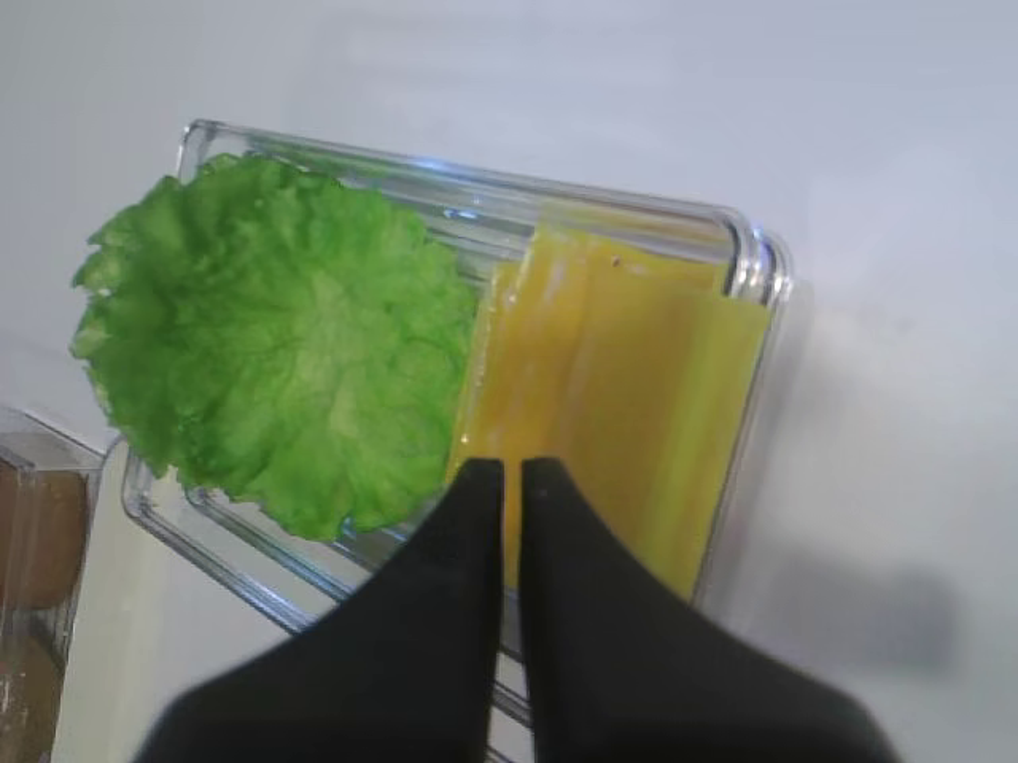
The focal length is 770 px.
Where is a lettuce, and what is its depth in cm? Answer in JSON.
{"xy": [274, 334], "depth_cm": 26.9}
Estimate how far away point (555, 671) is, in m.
0.067
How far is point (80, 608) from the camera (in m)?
0.370
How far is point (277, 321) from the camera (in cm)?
26.9
